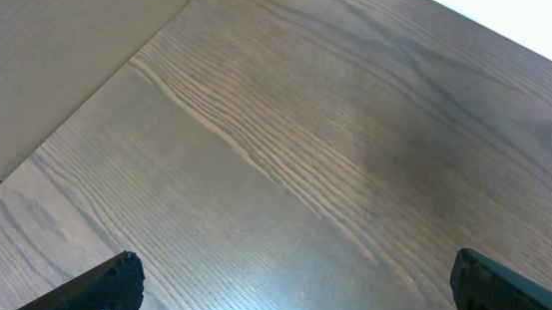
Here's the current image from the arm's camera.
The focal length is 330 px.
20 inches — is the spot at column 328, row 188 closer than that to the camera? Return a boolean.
true
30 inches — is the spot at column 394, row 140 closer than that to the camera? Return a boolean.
true
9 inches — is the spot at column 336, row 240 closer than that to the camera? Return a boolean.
false
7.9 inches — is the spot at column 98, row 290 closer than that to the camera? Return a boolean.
true
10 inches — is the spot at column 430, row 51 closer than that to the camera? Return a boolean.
false
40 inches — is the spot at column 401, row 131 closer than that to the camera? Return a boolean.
true
